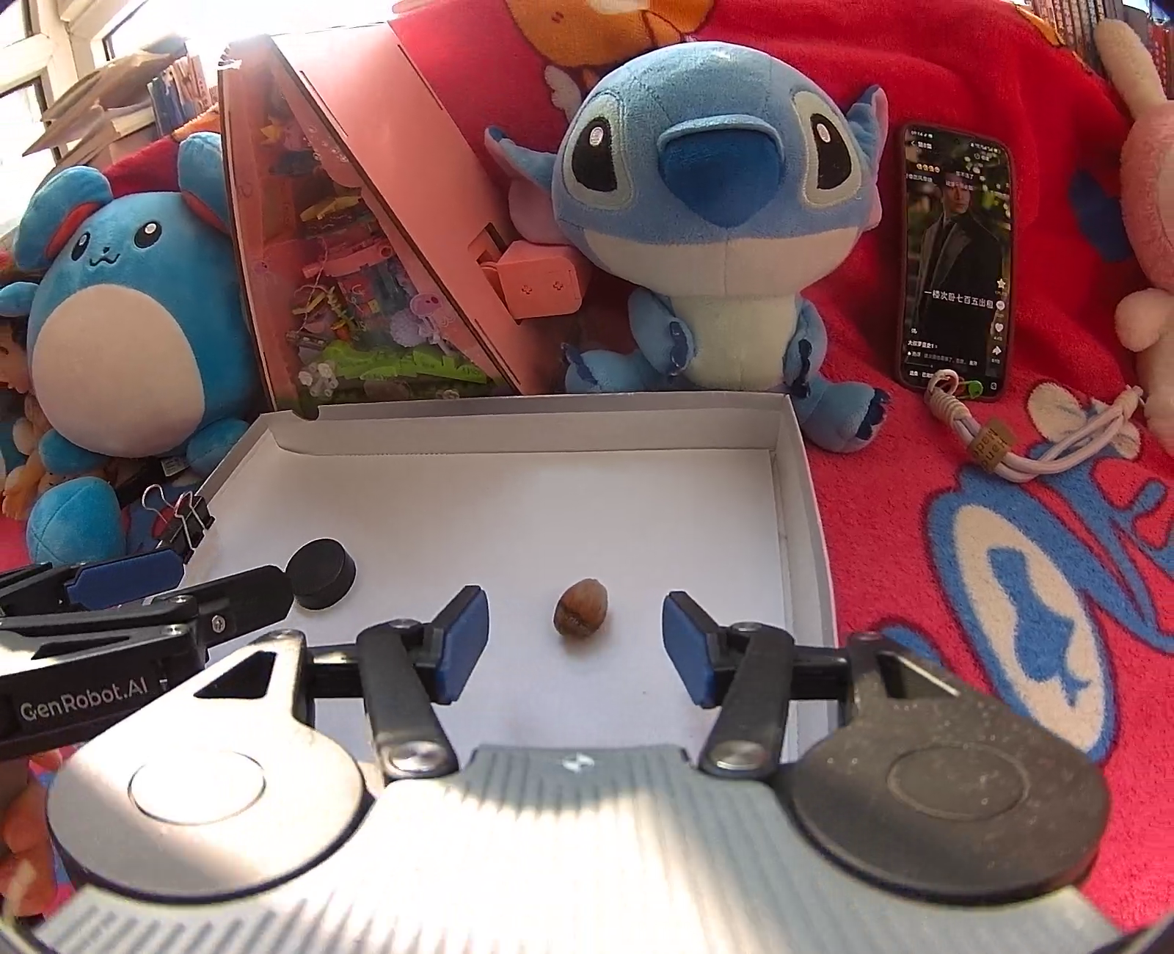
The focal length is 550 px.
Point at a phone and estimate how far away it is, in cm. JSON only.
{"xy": [953, 257], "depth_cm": 24.9}
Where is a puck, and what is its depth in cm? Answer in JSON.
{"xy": [322, 574], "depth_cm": 22.4}
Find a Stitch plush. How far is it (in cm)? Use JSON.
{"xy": [718, 219], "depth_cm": 19.2}
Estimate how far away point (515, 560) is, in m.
0.230
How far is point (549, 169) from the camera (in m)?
0.254
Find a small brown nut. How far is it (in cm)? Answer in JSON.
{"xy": [581, 607], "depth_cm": 19.4}
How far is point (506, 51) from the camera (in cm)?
25.2
